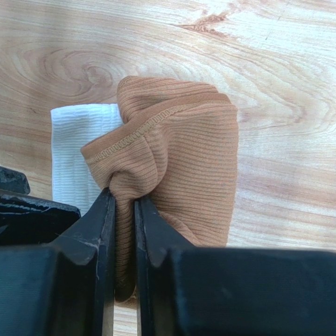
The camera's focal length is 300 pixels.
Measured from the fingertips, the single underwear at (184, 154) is 0.040 meters away.
